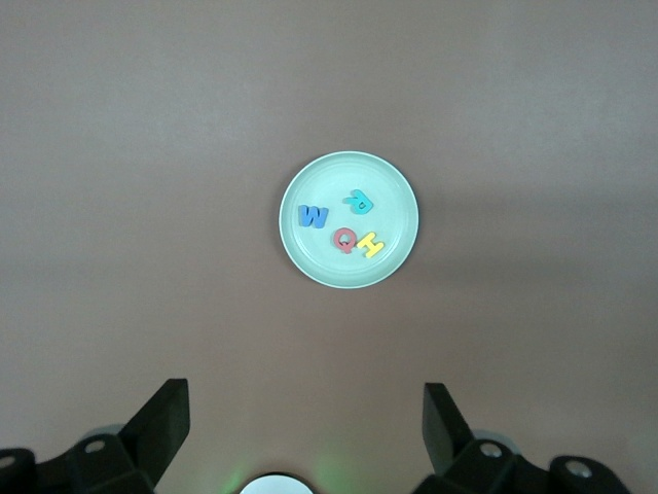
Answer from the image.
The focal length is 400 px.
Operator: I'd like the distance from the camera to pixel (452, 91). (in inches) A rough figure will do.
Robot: It's 22in away.
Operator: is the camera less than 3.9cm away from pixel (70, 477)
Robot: No
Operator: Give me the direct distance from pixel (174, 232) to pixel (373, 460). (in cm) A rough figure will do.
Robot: Just about 50cm.
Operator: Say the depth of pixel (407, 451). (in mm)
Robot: 680mm or so.
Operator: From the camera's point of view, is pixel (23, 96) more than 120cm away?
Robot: No
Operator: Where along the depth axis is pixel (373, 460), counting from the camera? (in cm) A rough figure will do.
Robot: Maybe 68cm.
